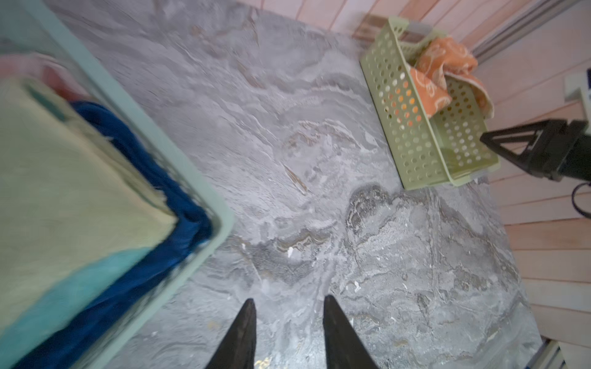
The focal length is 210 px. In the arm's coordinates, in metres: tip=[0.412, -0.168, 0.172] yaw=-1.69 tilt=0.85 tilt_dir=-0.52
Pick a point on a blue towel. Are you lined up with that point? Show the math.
Blue towel: pixel (58, 352)
Where the gripper would land, going straight down: (228, 279)
Offset right in the picture ≈ -0.125 m
Offset up in the picture ≈ -0.041 m
Picture right, in the arm's axes = (cos(yaw), sin(yaw)) = (cos(-1.69), sin(-1.69)) = (-0.119, -0.993)
Picture up, in the arm's axes = (-sin(yaw), cos(yaw)) = (0.993, -0.119)
Move = offset right · picture right + offset up · picture up = -0.125 · (-0.119, -0.993) + (-0.041) · (0.993, -0.119) = (-0.026, 0.129) m
Target = tip + move = (0.412, -0.168) + (-0.026, 0.129) = (0.386, -0.039) m
Distance to move = √((-0.026)² + 0.129²) = 0.132 m
Lined up (within 0.02 m)? 0.132 ≥ 0.02, so no
